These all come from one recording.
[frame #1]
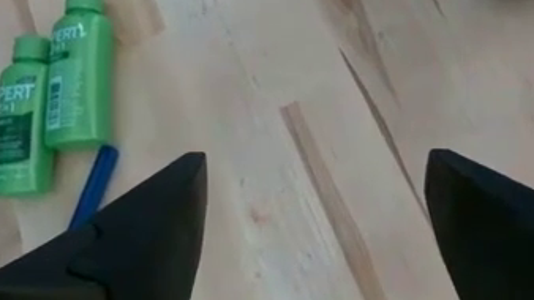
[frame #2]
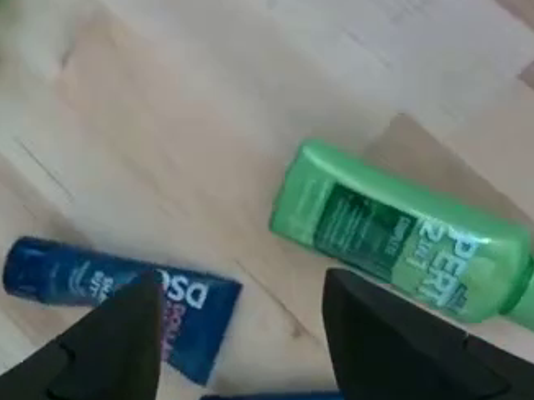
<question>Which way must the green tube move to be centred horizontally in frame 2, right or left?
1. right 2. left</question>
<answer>2</answer>
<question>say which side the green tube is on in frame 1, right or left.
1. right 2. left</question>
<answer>2</answer>
